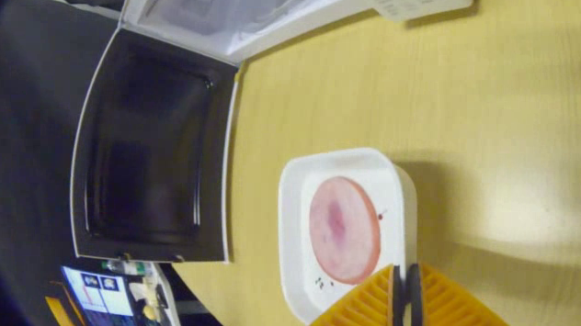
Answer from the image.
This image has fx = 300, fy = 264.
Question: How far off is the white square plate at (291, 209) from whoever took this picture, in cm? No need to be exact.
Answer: 22

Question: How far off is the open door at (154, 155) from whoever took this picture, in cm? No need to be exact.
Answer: 33

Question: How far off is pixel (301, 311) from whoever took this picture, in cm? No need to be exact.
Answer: 20

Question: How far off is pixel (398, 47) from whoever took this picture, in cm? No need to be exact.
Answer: 20

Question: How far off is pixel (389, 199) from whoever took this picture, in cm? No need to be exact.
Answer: 16

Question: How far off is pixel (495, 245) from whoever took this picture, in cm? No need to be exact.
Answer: 13

